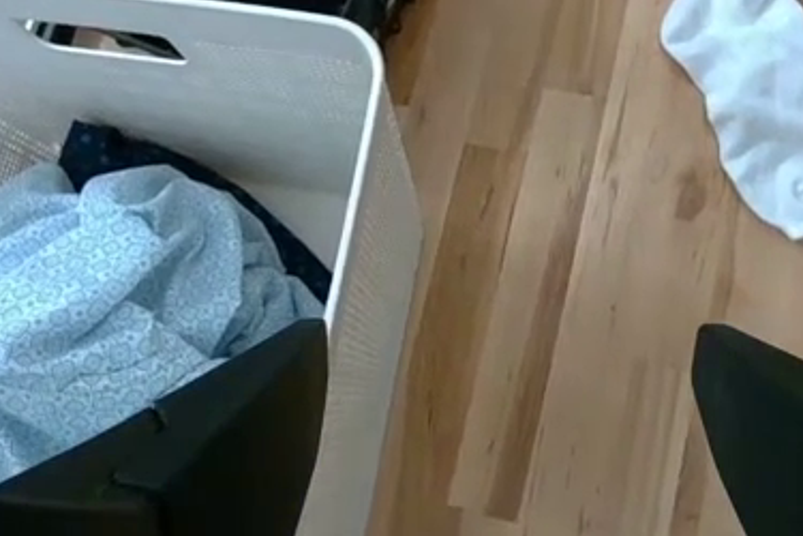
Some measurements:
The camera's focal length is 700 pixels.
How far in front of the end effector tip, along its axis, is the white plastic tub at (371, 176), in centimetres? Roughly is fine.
16 centimetres from the fingertips.
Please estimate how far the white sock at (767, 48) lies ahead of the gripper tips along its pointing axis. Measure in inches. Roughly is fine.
Approx. 15 inches.
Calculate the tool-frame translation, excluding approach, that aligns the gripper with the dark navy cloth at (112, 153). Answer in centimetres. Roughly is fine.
Go 21 centimetres left and 3 centimetres down.
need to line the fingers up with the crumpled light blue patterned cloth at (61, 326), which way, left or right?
Confirmed: left.
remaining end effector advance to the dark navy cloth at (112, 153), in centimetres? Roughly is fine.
About 30 centimetres along the axis.
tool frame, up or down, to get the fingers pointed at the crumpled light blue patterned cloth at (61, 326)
Move the gripper down.
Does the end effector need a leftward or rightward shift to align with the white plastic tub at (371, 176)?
I'm going with left.
